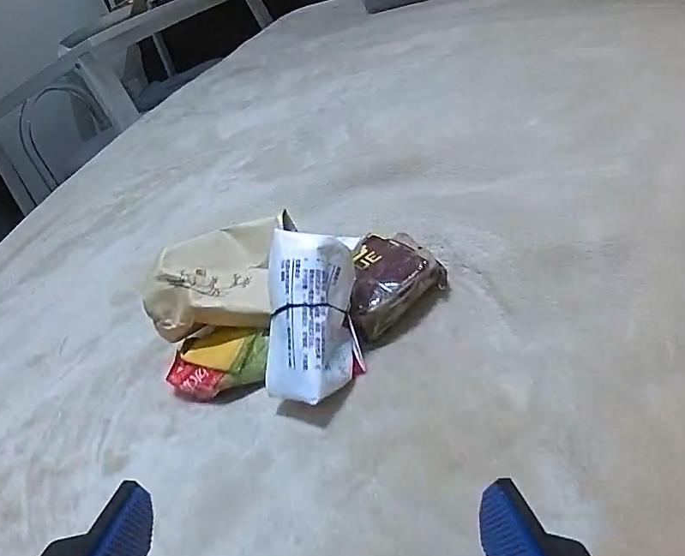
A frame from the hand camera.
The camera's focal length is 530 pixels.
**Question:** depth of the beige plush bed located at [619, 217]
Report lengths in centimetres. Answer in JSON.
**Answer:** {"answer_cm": 26.3}

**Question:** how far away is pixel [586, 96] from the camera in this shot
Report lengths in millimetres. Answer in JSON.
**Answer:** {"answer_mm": 408}

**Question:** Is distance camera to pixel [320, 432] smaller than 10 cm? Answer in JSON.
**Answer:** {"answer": false}

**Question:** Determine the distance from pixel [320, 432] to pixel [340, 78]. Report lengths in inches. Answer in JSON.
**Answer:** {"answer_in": 23.2}

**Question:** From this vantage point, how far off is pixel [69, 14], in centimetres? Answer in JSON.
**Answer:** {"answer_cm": 170.7}

